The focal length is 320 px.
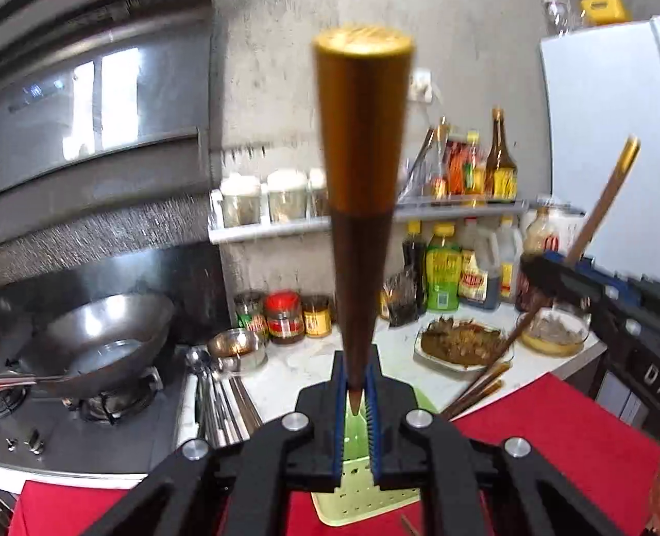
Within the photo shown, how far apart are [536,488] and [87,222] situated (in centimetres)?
84.9

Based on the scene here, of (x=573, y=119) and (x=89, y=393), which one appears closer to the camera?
(x=89, y=393)

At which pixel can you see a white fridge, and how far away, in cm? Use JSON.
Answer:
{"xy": [610, 152], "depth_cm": 64.5}

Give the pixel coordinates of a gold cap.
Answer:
(360, 141)

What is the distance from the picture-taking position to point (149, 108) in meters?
0.530

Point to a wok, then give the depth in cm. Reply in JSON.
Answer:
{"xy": [100, 342], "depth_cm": 56.6}

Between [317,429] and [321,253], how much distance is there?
2.325ft

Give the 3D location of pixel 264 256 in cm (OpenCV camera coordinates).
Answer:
(-15.7, -2.7, 74.4)

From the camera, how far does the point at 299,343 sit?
2.437ft

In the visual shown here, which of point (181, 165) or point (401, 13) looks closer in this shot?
point (181, 165)

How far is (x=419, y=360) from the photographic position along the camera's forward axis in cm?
62.6

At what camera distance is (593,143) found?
69.9cm

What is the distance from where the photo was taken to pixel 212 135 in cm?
63.7

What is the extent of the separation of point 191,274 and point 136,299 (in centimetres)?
14.7

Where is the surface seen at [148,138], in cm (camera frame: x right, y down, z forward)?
(-38.4, -27.5, 55.0)

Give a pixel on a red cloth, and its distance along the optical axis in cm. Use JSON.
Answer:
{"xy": [558, 440], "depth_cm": 33.4}

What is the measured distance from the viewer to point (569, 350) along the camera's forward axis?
526 millimetres

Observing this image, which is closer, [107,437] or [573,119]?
[107,437]

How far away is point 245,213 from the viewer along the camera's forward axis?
2.021ft

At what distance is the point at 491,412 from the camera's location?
0.433m

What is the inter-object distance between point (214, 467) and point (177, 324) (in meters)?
0.745

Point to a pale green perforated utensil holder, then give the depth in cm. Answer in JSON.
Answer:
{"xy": [362, 491], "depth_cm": 27.3}
